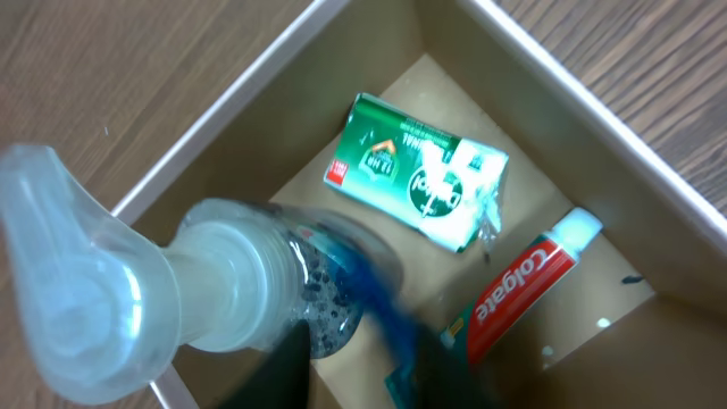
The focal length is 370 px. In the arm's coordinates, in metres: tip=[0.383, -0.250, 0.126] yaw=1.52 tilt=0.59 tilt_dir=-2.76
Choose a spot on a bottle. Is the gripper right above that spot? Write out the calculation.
Bottle: at (122, 299)
Where the gripper would land: (420, 278)
Error right in the picture ≈ -0.040 m
Error up in the picture ≈ 0.013 m (measured parallel to the ground, though from here the point appears below the landing spot)
Picture right, in the arm's axes = (cos(yaw), sin(yaw)) = (cos(1.52), sin(1.52)) = (0.051, 0.999)
Picture up, in the arm's axes = (-sin(yaw), cos(yaw)) = (-0.999, 0.051)
Move = error right × picture right + error up × picture up = -0.040 × (0.051, 0.999) + 0.013 × (-0.999, 0.051) = (-0.015, -0.039) m
New position = tip + move = (0.383, -0.250) + (-0.015, -0.039) = (0.368, -0.289) m
Length of the move = √((-0.015)² + (-0.039)²) = 0.042 m
Lined up (within 0.02 m)? 0.042 ≥ 0.02, so no
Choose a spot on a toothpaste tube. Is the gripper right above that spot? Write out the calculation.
Toothpaste tube: at (549, 259)
Where the gripper would land: (420, 278)
Error right in the picture ≈ 0.065 m
Error up in the picture ≈ 0.015 m
Picture right, in the arm's axes = (cos(yaw), sin(yaw)) = (cos(1.52), sin(1.52)) = (0.051, 0.999)
Picture up, in the arm's axes = (-sin(yaw), cos(yaw)) = (-0.999, 0.051)
Move = error right × picture right + error up × picture up = 0.065 × (0.051, 0.999) + 0.015 × (-0.999, 0.051) = (-0.012, 0.066) m
New position = tip + move = (0.383, -0.250) + (-0.012, 0.066) = (0.371, -0.184) m
Length of the move = √((-0.012)² + 0.066²) = 0.067 m
Lined up (within 0.02 m)? 0.067 ≥ 0.02, so no
